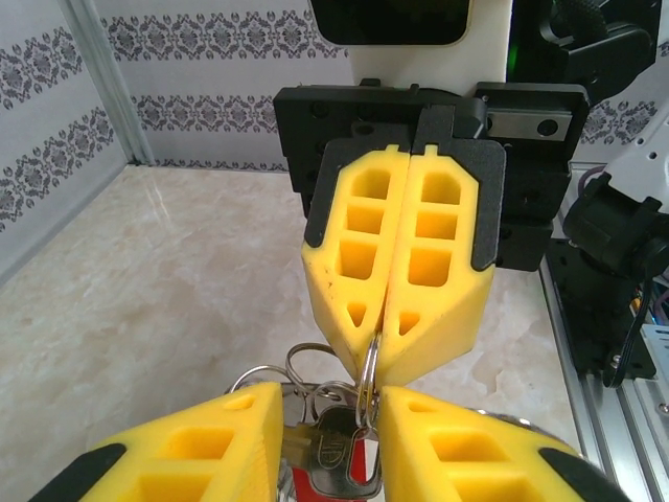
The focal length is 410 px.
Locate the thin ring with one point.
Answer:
(371, 361)

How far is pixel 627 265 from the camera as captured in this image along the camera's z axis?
0.371 meters

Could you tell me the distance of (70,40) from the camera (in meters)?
0.680

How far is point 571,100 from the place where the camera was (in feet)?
0.419

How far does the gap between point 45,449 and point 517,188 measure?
46.2 cm

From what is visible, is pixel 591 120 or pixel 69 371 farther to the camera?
pixel 591 120

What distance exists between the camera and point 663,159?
1.110 feet

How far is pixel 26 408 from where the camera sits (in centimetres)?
41.8

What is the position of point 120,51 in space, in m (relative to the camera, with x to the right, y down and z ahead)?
(-0.367, -0.360, 0.722)

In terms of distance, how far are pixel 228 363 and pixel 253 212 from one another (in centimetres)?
27.2

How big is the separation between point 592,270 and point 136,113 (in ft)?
2.641

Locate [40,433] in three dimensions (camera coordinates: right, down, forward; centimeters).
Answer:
(-28.1, 17.5, 39.8)

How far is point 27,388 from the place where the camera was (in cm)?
43.5

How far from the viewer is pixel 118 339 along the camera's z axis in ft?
1.564

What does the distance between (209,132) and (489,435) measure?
814 mm

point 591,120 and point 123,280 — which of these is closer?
point 123,280

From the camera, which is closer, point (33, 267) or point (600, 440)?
point (600, 440)

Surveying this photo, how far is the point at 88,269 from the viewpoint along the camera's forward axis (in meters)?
0.572
